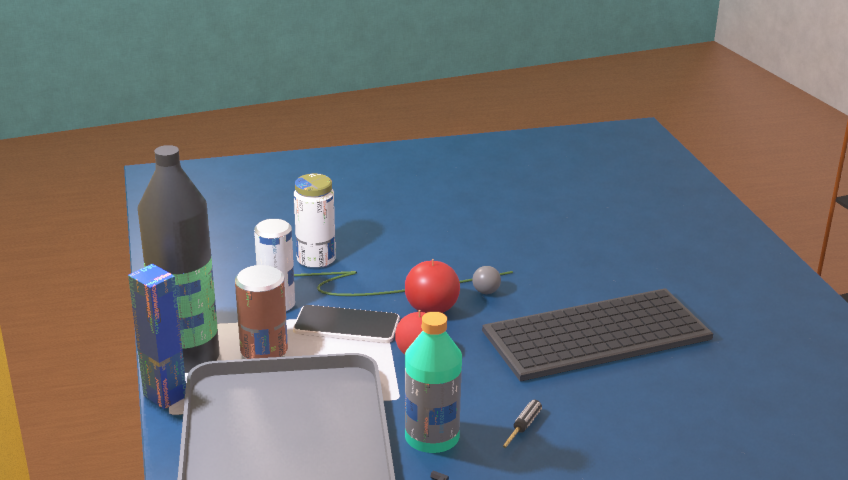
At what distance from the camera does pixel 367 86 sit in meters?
4.371

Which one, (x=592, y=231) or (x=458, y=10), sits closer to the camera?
(x=592, y=231)

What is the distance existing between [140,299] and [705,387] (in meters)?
0.750

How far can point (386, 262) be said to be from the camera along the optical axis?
1.874 m

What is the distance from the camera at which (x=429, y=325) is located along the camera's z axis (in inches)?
55.15

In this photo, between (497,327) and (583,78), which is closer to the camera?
(497,327)

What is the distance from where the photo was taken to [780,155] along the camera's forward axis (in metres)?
3.909

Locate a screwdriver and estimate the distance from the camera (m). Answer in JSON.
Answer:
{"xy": [525, 419], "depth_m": 1.502}

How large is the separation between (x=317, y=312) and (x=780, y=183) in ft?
7.828

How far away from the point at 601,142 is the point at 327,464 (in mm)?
1064

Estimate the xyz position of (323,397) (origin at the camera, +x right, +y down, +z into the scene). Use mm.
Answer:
(-132, 207, 1559)

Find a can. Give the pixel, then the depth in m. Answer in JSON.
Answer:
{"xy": [261, 312], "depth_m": 1.586}

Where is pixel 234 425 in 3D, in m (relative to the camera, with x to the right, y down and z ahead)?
(-0.240, 0.235, 1.505)

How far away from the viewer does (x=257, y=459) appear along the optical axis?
144.8 centimetres

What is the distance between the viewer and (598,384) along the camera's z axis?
1.597 m

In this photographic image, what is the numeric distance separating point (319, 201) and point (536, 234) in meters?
0.385

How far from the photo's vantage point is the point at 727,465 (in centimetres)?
145.4

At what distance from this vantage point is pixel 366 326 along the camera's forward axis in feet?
5.571

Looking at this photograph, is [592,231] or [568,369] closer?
[568,369]
